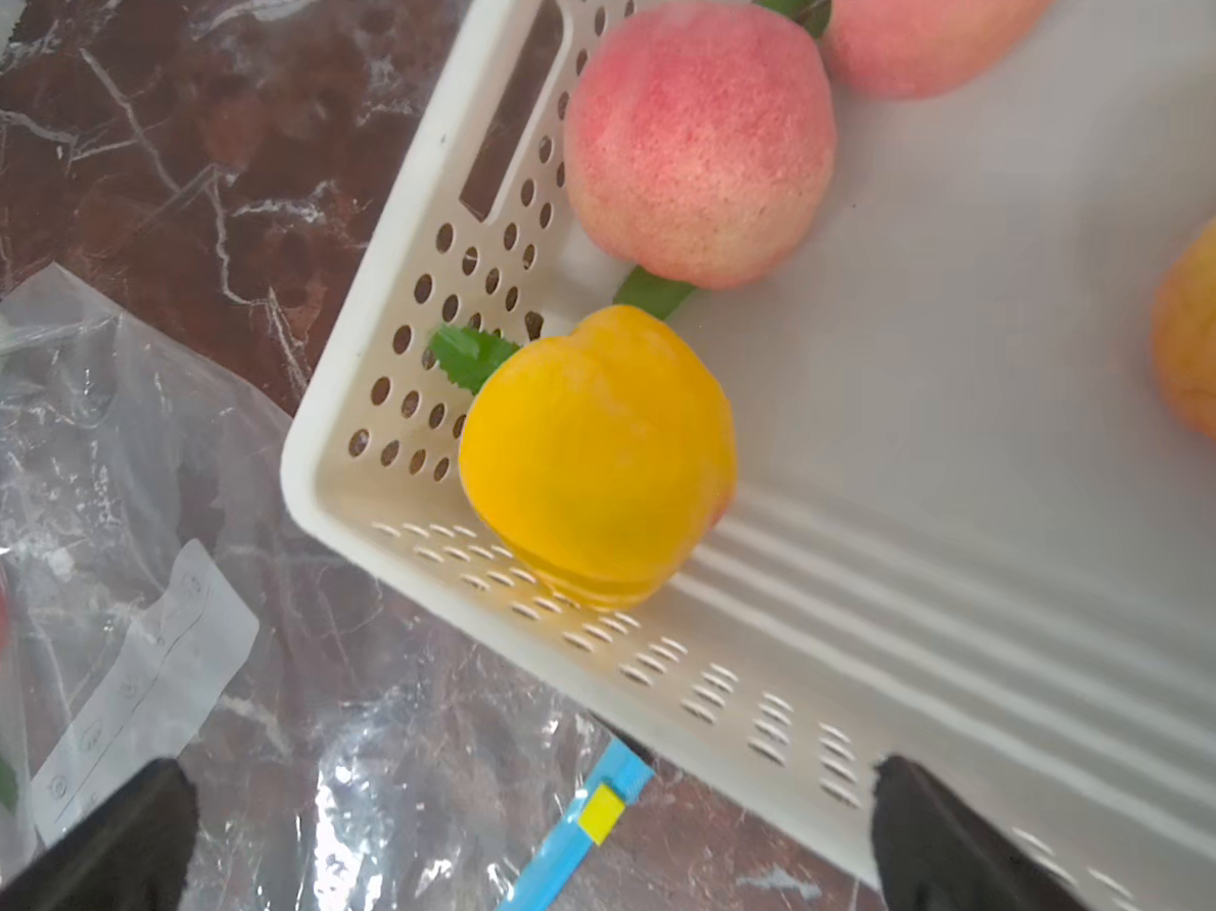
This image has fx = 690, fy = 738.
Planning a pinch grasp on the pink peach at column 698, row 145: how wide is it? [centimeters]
About 7.3 centimeters.
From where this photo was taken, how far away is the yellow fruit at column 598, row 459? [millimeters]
Approximately 165 millimeters.
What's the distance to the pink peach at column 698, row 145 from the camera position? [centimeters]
17.1 centimeters.
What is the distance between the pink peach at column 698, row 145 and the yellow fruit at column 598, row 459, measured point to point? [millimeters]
About 77 millimeters apart.
